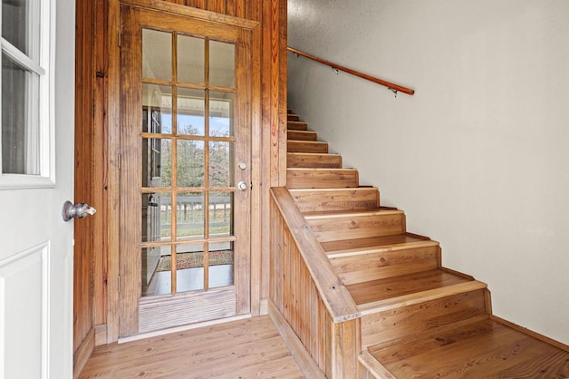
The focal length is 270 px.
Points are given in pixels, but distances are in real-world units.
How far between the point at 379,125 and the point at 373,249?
1258 millimetres

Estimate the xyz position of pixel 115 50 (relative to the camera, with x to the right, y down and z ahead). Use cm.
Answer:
(-101, -83, 163)

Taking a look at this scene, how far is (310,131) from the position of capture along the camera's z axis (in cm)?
349

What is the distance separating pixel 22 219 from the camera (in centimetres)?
65

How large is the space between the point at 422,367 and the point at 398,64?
2159 millimetres

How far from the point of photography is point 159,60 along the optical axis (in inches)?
69.3

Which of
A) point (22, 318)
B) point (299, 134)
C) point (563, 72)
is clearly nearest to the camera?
point (22, 318)

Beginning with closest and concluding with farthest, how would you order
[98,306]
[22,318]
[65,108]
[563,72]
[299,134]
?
[22,318], [65,108], [563,72], [98,306], [299,134]

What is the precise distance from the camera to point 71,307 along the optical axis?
3.12 feet

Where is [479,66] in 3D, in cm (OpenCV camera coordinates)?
(122, -77, 170)

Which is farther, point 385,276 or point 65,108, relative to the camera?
point 385,276

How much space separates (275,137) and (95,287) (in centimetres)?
148

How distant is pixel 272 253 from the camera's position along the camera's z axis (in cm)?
197

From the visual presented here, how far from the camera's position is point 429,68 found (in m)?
2.03

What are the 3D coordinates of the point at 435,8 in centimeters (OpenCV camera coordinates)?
(110, -131, 198)

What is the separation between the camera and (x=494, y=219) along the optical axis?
1634mm

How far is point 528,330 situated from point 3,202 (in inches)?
87.8

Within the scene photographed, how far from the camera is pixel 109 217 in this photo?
164cm

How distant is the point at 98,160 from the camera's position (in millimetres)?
1599

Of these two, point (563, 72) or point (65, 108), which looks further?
point (563, 72)

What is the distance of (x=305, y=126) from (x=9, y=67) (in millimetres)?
3177

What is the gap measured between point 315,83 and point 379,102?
1286 mm

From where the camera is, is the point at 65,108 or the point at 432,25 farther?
the point at 432,25
